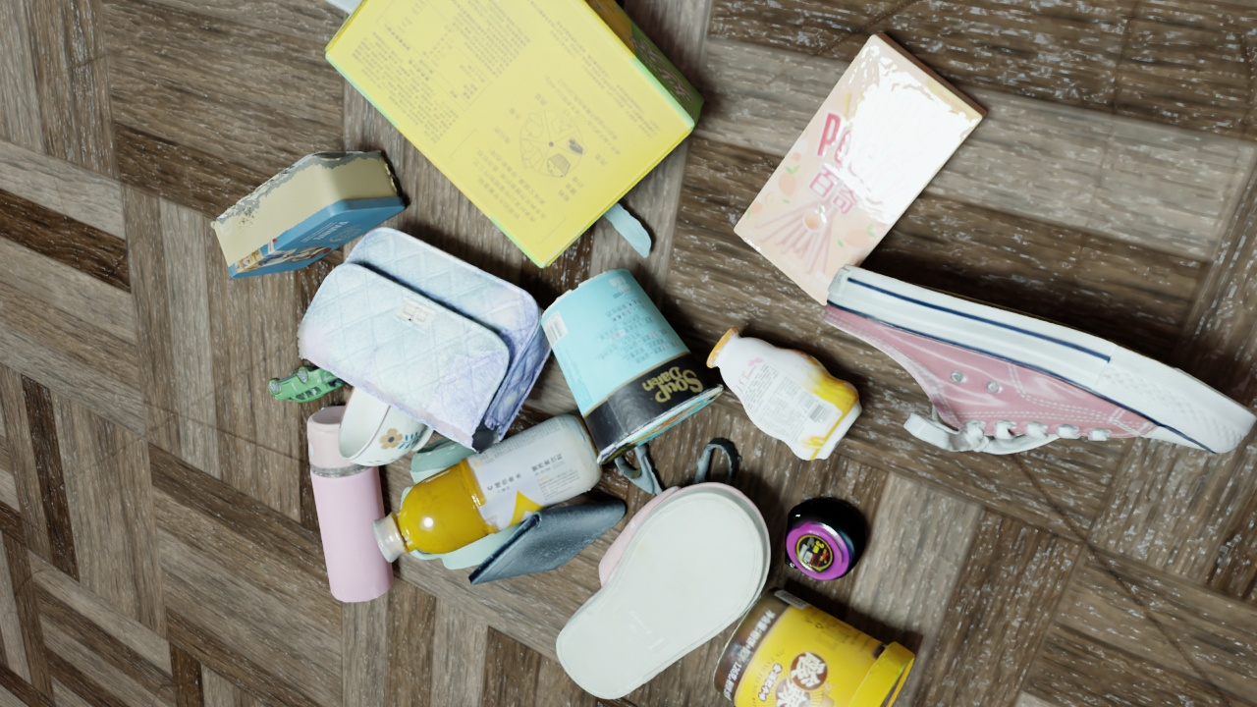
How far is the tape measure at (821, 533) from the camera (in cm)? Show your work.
Opposite edges: (826, 496), (826, 581)
Actual size across the view ~ 6.3 cm
Size in the image = 581 - 496 = 85 px
Focal length ~ 900 px
Distance from the camera = focal length * actual size / size in the image = 900 * 6.3 / 85 = 66.7 cm
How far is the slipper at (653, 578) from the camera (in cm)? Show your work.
Opposite edges: (749, 499), (585, 690)
Actual size across the view ~ 21.0 cm
Size in the image = sqrt((749 - 585)**2 + (690 - 499)**2) = 252 px
Distance from the camera = focal length * actual size / size in the image = 900 * 21.0 / 252 = 75.0 cm
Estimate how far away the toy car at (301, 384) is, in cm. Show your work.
Opposite edges: (267, 387), (344, 382)
Actual size across the view ~ 7.8 cm
Size in the image = sqrt((344 - 267)**2 + (387 - 382)**2) = 77 px
Distance from the camera = focal length * actual size / size in the image = 900 * 7.8 / 77 = 91.2 cm
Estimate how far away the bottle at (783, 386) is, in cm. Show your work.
Opposite edges: (716, 343), (844, 436)
Actual size across the view ~ 11.2 cm
Size in the image = sqrt((844 - 716)**2 + (436 - 343)**2) = 158 px
Distance from the camera = focal length * actual size / size in the image = 900 * 11.2 / 158 = 63.8 cm
